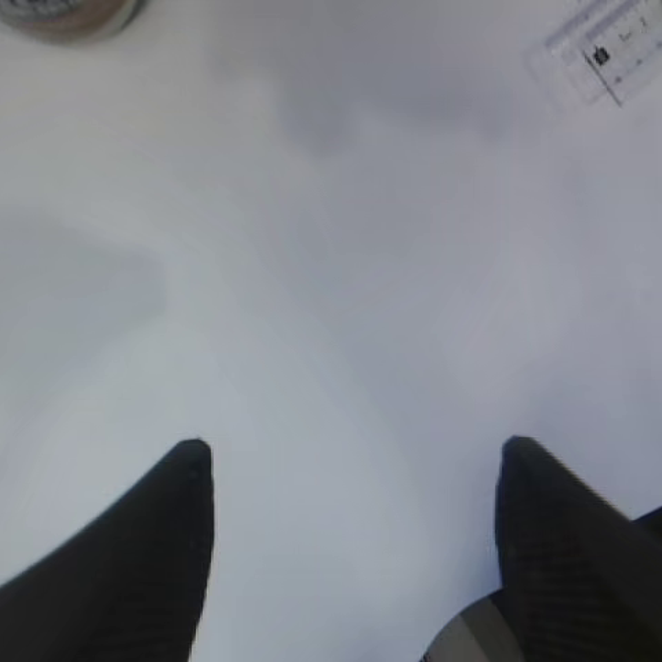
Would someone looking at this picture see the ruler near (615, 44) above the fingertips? Yes.
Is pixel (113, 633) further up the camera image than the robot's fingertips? No.
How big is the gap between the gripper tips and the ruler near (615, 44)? The fingertips are 22 centimeters from the ruler near (615, 44).
